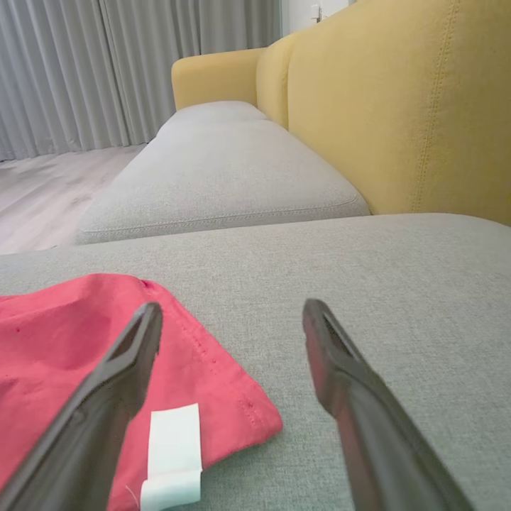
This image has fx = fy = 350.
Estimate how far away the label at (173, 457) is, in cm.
16.2
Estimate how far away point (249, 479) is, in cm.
16.8
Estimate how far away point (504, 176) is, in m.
0.509
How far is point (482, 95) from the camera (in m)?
0.457
